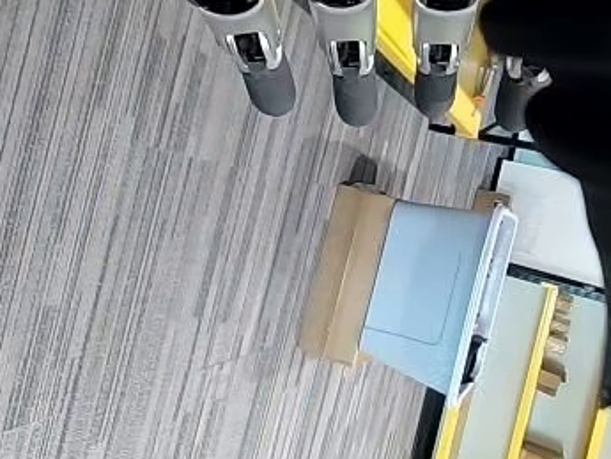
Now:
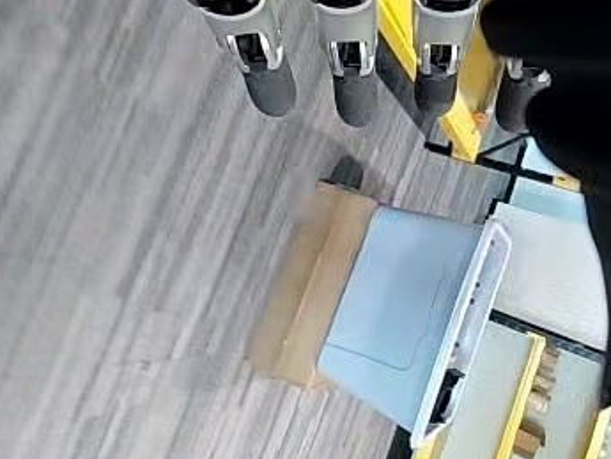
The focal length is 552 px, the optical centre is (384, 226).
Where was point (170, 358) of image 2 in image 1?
[239, 357]
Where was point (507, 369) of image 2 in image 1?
[525, 319]
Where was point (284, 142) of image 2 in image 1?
[307, 158]
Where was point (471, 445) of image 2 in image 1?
[498, 389]
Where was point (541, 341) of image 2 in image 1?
[554, 289]
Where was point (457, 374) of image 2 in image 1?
[480, 340]
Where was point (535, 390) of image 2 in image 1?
[553, 334]
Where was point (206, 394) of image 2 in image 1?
[269, 380]
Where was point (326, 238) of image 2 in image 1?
[353, 235]
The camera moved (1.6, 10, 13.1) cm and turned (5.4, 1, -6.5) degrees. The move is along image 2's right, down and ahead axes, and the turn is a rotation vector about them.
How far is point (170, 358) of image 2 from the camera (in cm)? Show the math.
Same point in image 1: (239, 357)
Lens distortion: small
With the camera's turn undone = (239, 357) rotated by (-5.4, -1, 6.5) degrees = (207, 395)
Shift in x = 207 - 170 = 37 px
Pixels from centre = 207 - 384 = -177 px
Depth = (focal length × move right - pixels from centre × move ahead) / shift = (552 × 1.6 - (-177) × 13.1) / 37 = (883.2 - (-2318.7)) / 37 = 3201.9 / 37 = 86.5 cm
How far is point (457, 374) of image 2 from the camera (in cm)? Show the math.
Same point in image 1: (480, 340)
Lens distortion: small
With the camera's turn undone = (480, 340) rotated by (-5.4, -1, 6.5) degrees = (456, 405)
Shift in y = 405 - 374 = 31 px
Pixels from centre = 405 - 226 = 179 px
Depth = (focal length × move down - pixels from centre × move ahead) / shift = (552 × 10 - 179 × 13.1) / 31 = (5520 - 2344.9) / 31 = 3175.1 / 31 = 102.4 cm
